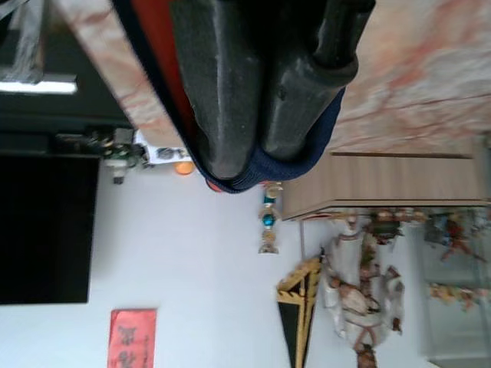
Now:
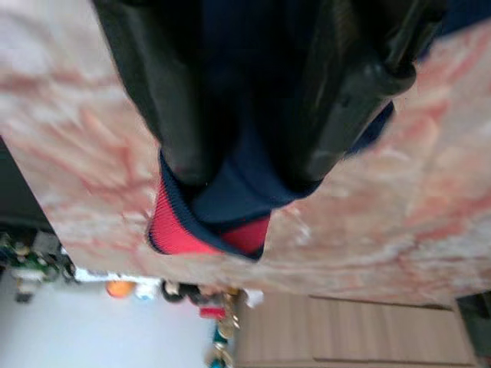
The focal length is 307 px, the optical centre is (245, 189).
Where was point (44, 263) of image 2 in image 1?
[125, 154]
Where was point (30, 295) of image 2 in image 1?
[121, 178]
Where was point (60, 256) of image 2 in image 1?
[135, 146]
